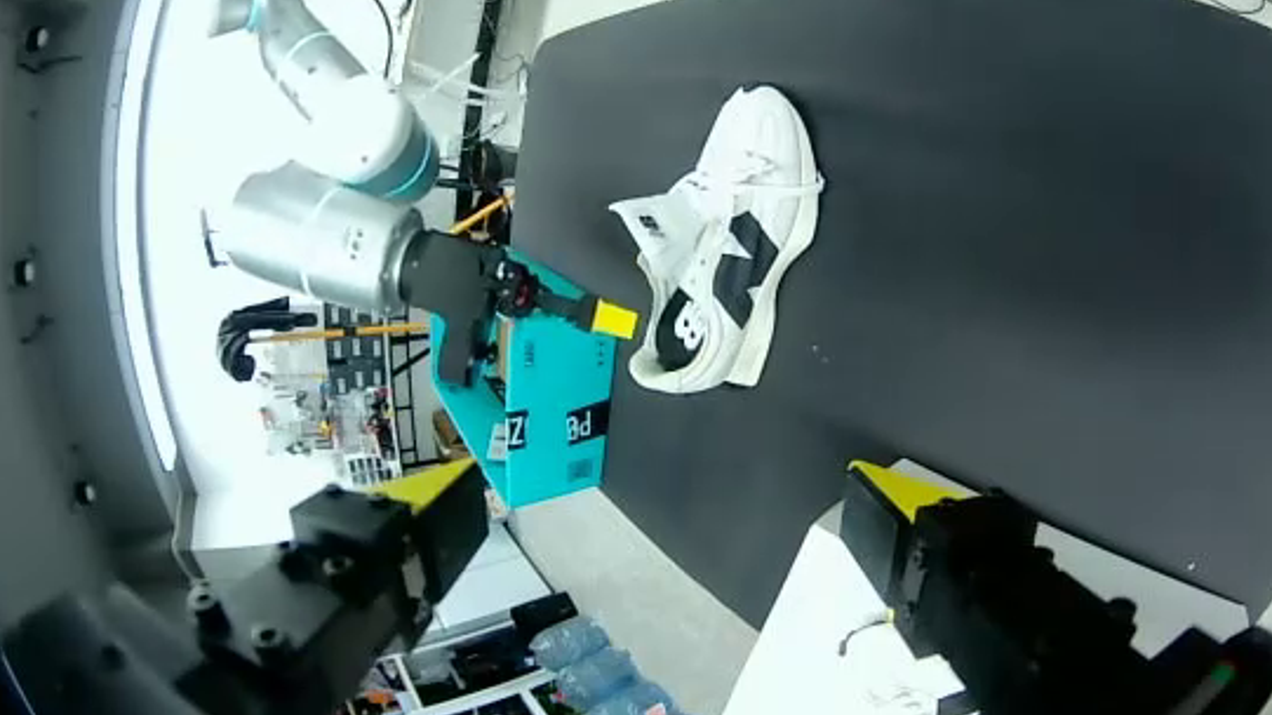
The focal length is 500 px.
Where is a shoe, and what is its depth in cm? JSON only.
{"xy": [718, 238], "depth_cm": 40.2}
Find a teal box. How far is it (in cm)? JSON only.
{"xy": [534, 443], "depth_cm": 62.3}
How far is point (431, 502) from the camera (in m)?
0.080
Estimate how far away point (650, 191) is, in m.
0.591
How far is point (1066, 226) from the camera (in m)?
0.251
